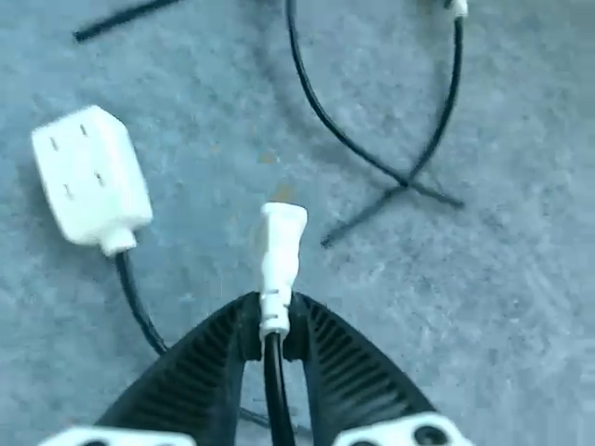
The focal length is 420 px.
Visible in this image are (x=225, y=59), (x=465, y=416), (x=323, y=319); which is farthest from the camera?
(x=225, y=59)

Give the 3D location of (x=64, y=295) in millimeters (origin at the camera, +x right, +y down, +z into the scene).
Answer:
(-94, 28, 163)

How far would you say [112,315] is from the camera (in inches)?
6.43

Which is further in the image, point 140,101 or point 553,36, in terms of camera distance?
point 553,36

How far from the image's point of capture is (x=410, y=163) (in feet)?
0.603

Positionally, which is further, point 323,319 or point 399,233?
point 399,233

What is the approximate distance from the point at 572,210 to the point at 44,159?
0.216 metres

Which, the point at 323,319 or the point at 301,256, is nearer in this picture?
the point at 323,319

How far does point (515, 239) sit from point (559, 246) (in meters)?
0.019

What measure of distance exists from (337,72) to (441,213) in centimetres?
7.8

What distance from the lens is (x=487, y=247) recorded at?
179 mm

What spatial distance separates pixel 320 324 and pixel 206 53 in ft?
0.449

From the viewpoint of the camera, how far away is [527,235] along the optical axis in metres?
0.181

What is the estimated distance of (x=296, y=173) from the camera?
0.588ft

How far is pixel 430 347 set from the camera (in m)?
0.169

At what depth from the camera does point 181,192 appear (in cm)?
17.4

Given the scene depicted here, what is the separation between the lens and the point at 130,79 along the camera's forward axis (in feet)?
0.599

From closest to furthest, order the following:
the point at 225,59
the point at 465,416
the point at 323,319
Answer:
the point at 323,319, the point at 465,416, the point at 225,59

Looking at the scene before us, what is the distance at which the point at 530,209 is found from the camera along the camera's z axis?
0.183 metres

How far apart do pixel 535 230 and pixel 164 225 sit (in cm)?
15.7

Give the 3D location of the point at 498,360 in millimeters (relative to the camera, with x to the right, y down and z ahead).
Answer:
(77, 56, 170)

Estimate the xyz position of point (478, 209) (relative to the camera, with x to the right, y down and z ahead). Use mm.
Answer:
(74, -6, 182)

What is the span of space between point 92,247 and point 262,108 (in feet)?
0.297
